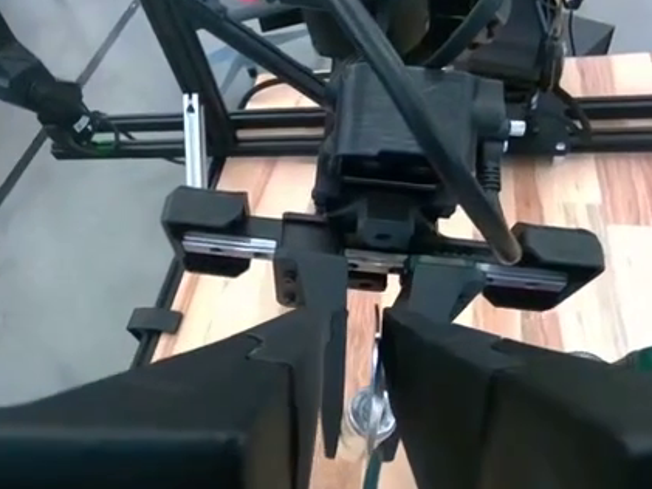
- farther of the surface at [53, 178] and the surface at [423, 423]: the surface at [53, 178]
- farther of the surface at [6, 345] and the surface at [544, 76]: the surface at [6, 345]
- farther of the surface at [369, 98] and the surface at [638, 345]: the surface at [638, 345]
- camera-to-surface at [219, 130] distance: 658 mm
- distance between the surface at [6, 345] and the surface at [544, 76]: 1787 mm
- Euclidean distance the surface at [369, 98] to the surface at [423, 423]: 115 mm
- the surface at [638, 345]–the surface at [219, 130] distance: 523 mm
